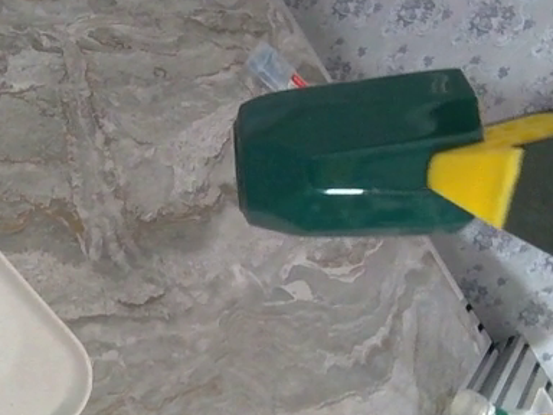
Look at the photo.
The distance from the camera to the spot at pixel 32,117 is 41 cm.
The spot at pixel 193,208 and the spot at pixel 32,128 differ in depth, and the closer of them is the spot at pixel 32,128.
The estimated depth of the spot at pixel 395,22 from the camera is 71 cm.
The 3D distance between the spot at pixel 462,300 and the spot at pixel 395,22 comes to 35 cm.
